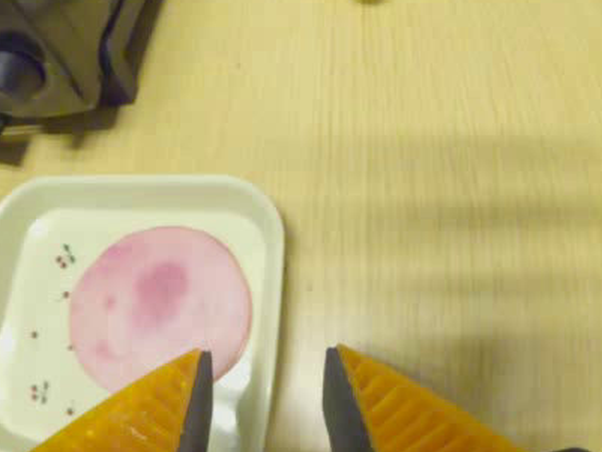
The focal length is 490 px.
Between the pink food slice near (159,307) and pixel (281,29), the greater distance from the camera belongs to pixel (281,29).
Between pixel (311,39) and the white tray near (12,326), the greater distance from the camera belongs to pixel (311,39).
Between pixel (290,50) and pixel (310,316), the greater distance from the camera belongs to pixel (290,50).
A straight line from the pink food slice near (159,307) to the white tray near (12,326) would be 8.3 cm long.
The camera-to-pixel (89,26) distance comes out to 20.1 cm.
